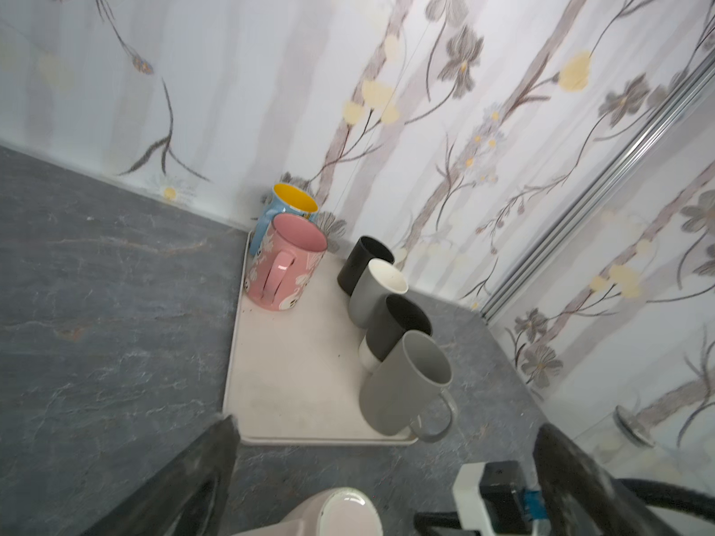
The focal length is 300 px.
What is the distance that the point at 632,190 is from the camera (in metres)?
0.684

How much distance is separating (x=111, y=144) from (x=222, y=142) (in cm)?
16.1

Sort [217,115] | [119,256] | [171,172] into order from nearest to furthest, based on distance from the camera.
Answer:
1. [119,256]
2. [217,115]
3. [171,172]

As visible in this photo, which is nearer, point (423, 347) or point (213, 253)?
point (423, 347)

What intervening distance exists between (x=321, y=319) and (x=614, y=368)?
0.665 metres

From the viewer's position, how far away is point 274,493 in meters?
0.298

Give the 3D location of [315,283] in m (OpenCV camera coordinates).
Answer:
(-0.076, 0.027, 0.575)

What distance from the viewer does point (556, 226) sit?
2.656 feet

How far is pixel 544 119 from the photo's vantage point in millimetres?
634

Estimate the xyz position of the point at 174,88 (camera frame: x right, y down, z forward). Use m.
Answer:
(-0.280, -0.260, 0.488)

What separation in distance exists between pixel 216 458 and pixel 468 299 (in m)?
0.913

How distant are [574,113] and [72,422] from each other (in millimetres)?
930

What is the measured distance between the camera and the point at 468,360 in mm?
654

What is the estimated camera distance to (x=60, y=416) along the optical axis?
0.272m

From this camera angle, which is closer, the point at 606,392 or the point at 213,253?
the point at 213,253

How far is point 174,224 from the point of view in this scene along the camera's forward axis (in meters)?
0.507

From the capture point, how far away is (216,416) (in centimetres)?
32.6

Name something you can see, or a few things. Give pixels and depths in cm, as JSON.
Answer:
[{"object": "beige tray", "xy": [298, 371], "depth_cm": 41.0}]
